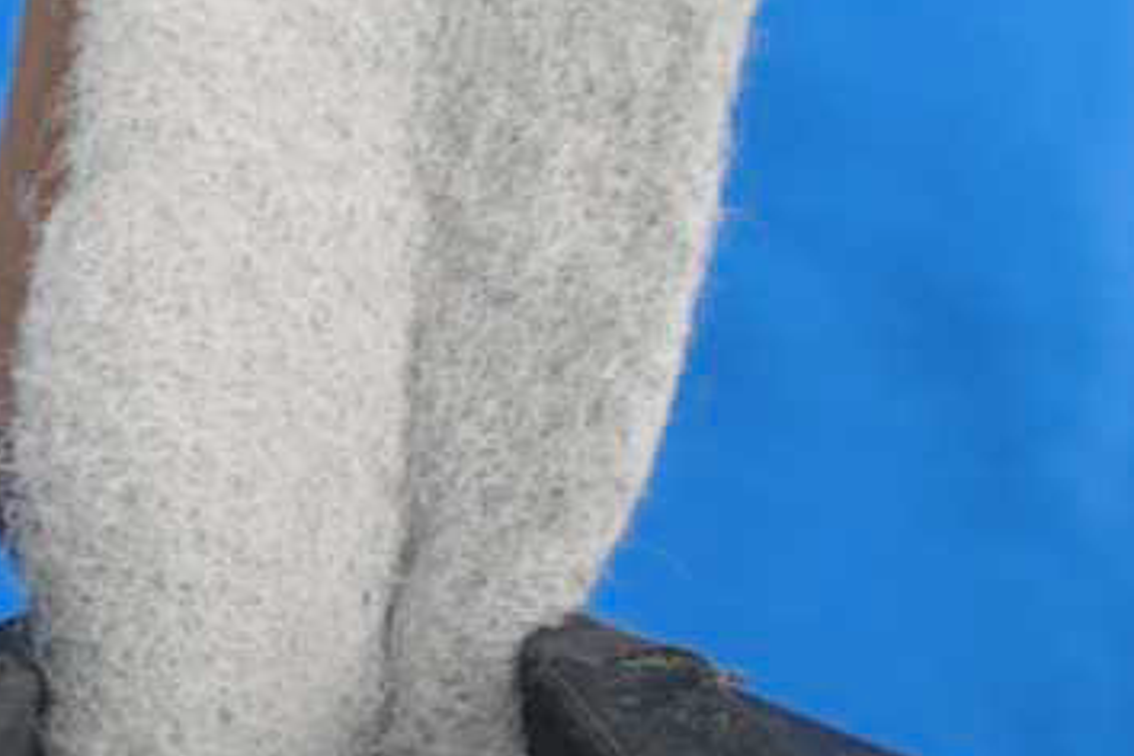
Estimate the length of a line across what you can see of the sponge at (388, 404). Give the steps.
Physical size ≈ 3.9 cm
Edge pixels: (19, 334), (652, 455)
Size in pixels = √((652 − 19)² + (455 − 334)²) = 644 px
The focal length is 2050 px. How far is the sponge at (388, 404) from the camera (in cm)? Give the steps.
Depth = focal length × physical size ÷ size in pixels = 2050 × 3.9 ÷ 644 = 12.4 cm
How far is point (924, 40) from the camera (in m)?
0.312
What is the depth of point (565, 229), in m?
0.124
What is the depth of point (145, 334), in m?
0.122
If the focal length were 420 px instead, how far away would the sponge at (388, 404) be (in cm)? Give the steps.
Depth = focal length × physical size ÷ size in pixels = 420 × 3.9 ÷ 644 = 2.5 cm
